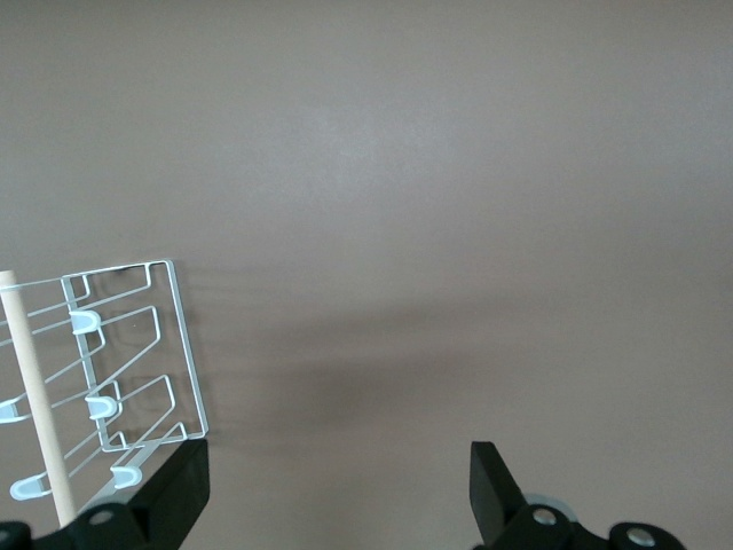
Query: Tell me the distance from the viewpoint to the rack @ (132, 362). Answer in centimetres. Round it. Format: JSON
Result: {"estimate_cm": 54}
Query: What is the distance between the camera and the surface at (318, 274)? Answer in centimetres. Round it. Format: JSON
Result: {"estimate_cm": 53}
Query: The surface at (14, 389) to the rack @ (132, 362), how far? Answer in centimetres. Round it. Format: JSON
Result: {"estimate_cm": 16}
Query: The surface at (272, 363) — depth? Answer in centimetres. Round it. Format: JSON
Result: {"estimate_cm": 55}
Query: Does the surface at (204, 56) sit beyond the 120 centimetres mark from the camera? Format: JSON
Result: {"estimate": false}
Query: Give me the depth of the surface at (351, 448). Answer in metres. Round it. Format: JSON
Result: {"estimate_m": 0.57}
